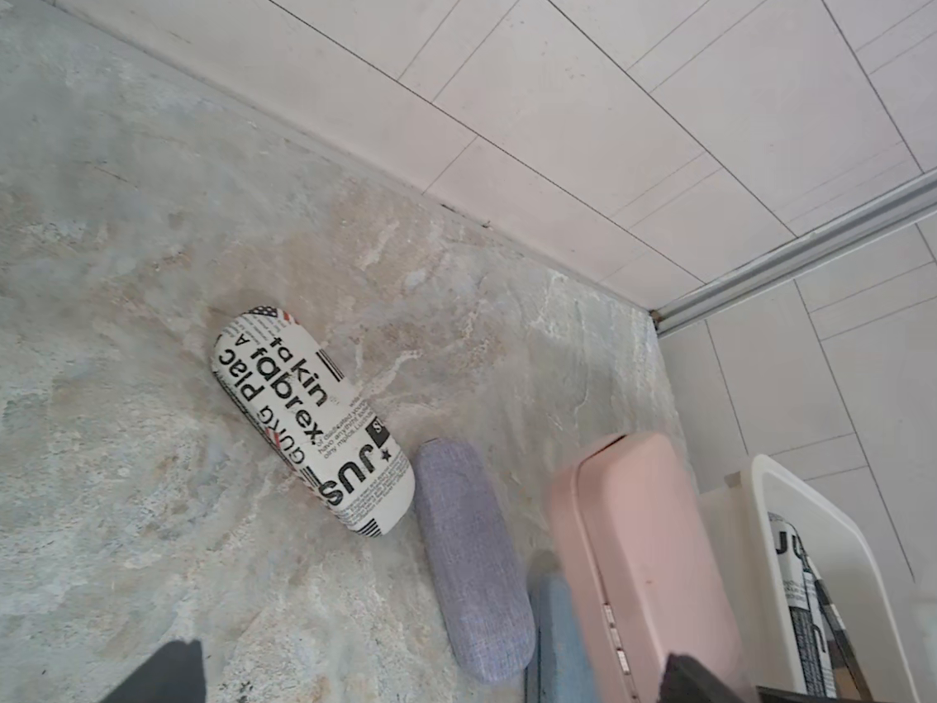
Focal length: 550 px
Of two statements, 'the newspaper-print case at (313,425) is left of the centre' and 'the newspaper-print case at (313,425) is right of the centre', which is true, the first or the second?
1) the second 2) the first
2
Scanning the photo from its left edge to its right, does the centre come before or after the newspaper-print case at (313,425)?
1) before 2) after
2
